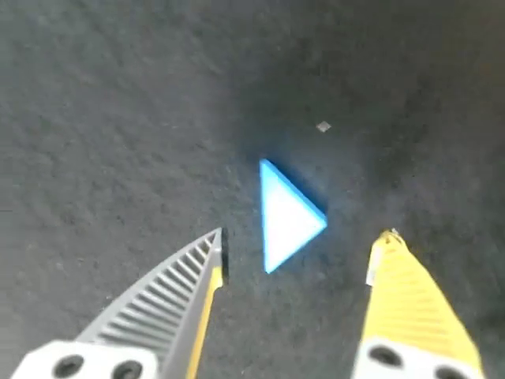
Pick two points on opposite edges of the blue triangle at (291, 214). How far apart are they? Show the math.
Actual span ≈ 2.6 cm
Opposite edges: (261, 216), (324, 212)
Span in pixels = √((324 − 261)² + (216 − 212)²) = 63 px
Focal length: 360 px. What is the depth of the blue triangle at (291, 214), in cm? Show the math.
Depth = focal length × actual span ÷ span in pixels = 360 × 2.6 ÷ 63 = 14.9 cm
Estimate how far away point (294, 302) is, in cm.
16.5
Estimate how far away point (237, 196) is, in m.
0.151
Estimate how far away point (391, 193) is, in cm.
14.2
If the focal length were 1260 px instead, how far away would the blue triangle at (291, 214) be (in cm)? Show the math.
Depth = focal length × actual span ÷ span in pixels = 1260 × 2.6 ÷ 63 = 52.0 cm
